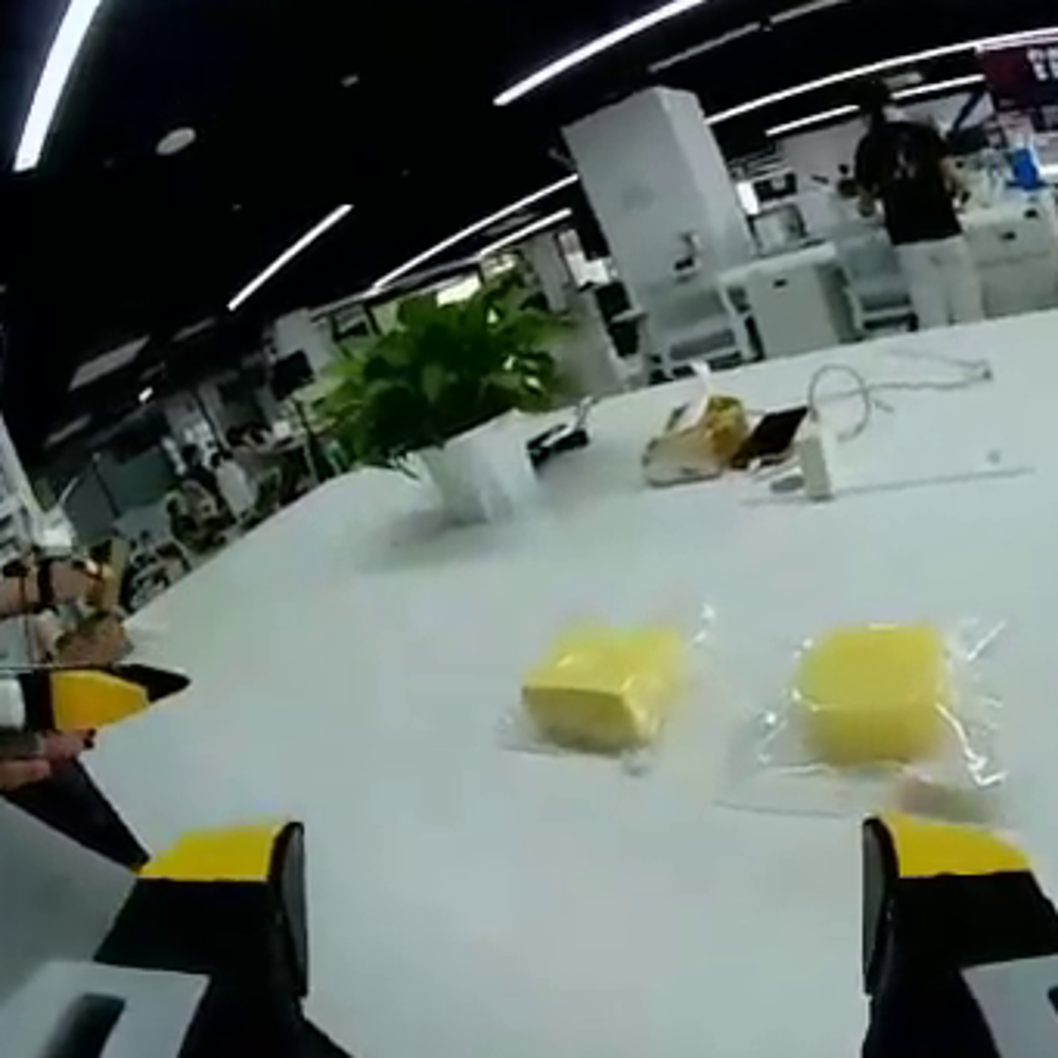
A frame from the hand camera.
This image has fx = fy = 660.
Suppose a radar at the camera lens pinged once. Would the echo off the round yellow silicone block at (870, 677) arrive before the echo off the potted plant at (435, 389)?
yes
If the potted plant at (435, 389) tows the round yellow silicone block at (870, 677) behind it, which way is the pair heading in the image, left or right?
left
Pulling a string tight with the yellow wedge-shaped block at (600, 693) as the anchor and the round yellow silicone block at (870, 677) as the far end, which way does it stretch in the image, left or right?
right
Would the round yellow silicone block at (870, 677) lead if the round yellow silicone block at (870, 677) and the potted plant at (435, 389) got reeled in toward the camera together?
yes
